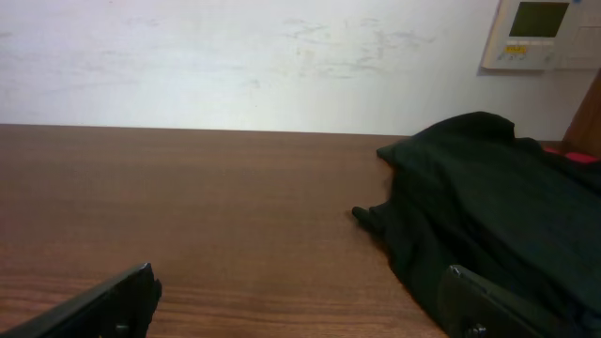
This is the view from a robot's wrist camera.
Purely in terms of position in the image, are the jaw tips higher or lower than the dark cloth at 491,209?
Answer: Lower
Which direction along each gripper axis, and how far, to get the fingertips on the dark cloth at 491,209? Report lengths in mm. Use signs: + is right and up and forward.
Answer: [237, -130, 248]
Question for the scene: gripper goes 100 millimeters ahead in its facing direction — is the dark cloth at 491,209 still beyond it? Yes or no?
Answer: Yes
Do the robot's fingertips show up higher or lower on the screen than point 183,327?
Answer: Higher
